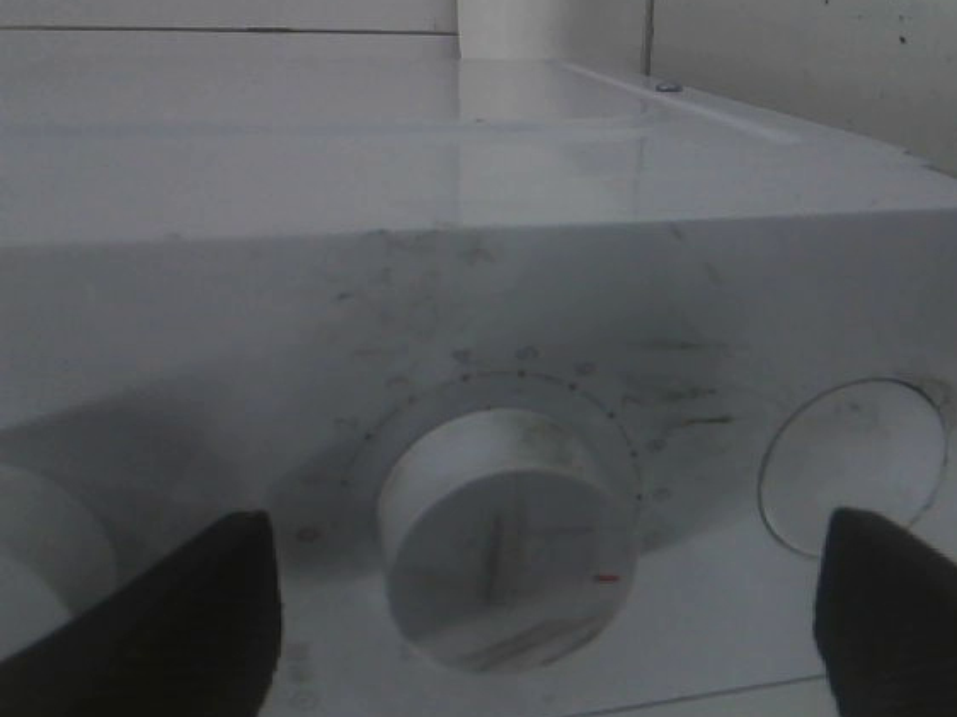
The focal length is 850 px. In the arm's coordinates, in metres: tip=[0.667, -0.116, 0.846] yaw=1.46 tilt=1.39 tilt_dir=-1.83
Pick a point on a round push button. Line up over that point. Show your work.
Round push button: at (852, 462)
Where the gripper would land: (546, 571)
Offset right in the picture: about -0.016 m, after correcting for the viewing angle (in raw pixels, the point is right of the landing spot)
Offset up in the picture: about 0.007 m
Picture right, in the arm's axes = (cos(yaw), sin(yaw)) = (cos(1.46), sin(1.46)) = (0.111, 0.994)
Picture up, in the arm's axes = (-sin(yaw), cos(yaw)) = (-0.994, 0.111)
Move = offset right * picture right + offset up * picture up = -0.016 * (0.111, 0.994) + 0.007 * (-0.994, 0.111) = (-0.009, -0.015) m
New position = tip + move = (0.667, -0.116) + (-0.009, -0.015) = (0.658, -0.131) m
Distance to move = sqrt((-0.009)^2 + (-0.015)^2) = 0.017 m
Already lined up (within 0.02 m)? 0.017 < 0.02, so yes
